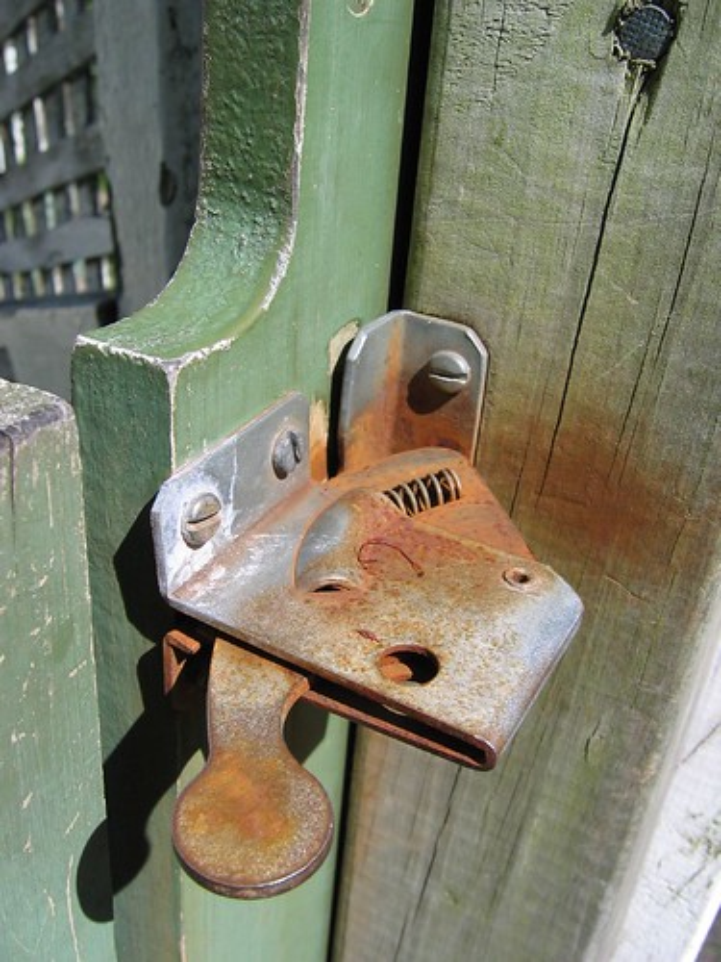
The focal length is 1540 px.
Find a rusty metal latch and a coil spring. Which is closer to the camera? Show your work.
Rusty metal latch: pixel (348, 595), depth ≈ 29.2 cm
Coil spring: pixel (425, 491), depth ≈ 32.3 cm
Depths: 29.2 < 32.3
Closer: rusty metal latch
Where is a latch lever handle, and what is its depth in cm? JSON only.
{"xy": [250, 785], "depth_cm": 26.5}
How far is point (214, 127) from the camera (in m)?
0.286
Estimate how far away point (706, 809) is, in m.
0.398
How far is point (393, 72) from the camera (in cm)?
30.3
